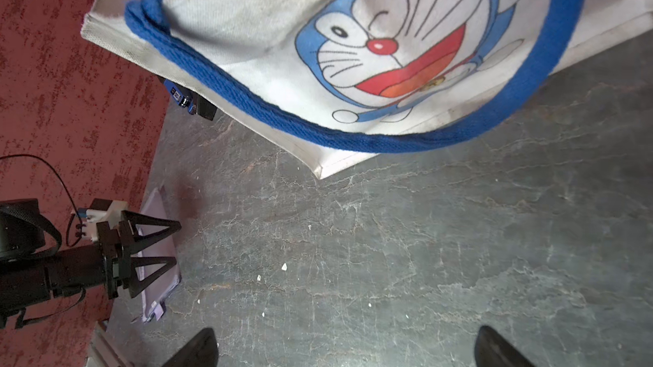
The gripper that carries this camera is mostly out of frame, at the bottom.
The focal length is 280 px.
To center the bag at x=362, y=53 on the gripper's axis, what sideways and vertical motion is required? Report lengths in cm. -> right: 1.2 cm, up: 8.2 cm
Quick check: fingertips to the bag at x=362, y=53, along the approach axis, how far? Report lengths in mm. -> 117 mm
